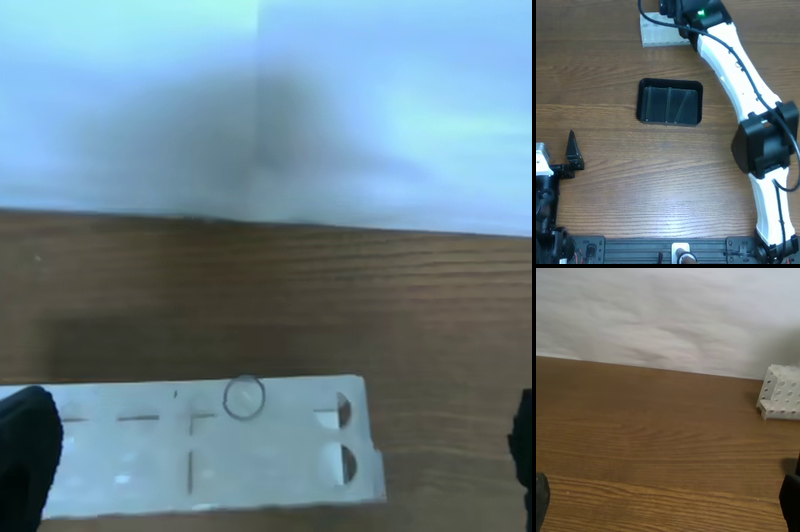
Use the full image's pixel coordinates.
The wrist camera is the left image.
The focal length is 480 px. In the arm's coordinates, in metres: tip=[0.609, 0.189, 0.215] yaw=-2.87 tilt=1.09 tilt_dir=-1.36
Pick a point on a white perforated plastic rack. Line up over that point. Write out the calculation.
White perforated plastic rack: pixel (183, 442)
Where the gripper would land: (272, 474)
Offset right in the image ≈ -0.041 m
Offset up in the image ≈ 0.012 m
Image right, in the arm's axes = (cos(yaw), sin(yaw)) = (cos(-2.87), sin(-2.87)) = (-0.963, -0.268)
Image up, in the arm's axes = (-sin(yaw), cos(yaw)) = (0.268, -0.963)
Move = offset right × image right + offset up × image up = -0.041 × (-0.963, -0.268) + 0.012 × (0.268, -0.963) = (0.043, -0.001) m
Goal = tip + move = (0.609, 0.189) + (0.043, -0.001) = (0.652, 0.188) m
Distance to move = √(0.043² + (-0.001)²) = 0.043 m
Lined up to begin with (within 0.02 m)? 0.043 ≥ 0.02, so no
